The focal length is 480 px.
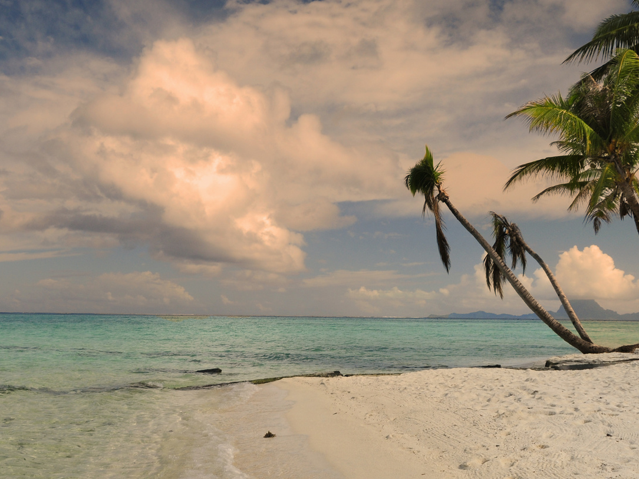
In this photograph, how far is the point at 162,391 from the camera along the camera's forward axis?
11.7 m

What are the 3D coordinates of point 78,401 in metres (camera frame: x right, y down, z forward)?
(-5.16, 3.49, 9.91)

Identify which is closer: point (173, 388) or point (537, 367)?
point (173, 388)

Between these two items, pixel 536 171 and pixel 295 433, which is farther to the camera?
pixel 536 171

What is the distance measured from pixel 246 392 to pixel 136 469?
598cm

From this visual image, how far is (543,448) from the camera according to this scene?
498 centimetres

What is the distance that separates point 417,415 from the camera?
7.41m

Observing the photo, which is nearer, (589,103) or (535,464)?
(535,464)

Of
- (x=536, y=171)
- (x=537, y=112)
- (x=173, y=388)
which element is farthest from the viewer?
(x=536, y=171)

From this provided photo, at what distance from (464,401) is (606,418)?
8.01 feet

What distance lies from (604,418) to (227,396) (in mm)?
7750

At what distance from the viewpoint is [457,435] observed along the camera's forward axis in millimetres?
5978

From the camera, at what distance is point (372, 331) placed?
61.9 meters

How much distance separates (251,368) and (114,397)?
804 cm

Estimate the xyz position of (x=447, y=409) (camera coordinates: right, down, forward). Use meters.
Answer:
(2.04, 2.75, 7.61)

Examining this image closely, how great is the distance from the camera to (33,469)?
544cm

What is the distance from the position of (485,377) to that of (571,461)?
6817 millimetres

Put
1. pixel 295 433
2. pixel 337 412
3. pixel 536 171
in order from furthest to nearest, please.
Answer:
pixel 536 171 > pixel 337 412 > pixel 295 433

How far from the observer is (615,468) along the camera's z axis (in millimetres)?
4222

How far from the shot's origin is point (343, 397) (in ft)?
32.5

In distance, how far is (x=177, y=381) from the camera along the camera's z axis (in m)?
13.7

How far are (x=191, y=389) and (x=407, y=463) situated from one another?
27.6 ft

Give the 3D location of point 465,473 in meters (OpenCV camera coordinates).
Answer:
(1.41, 2.29, 4.57)
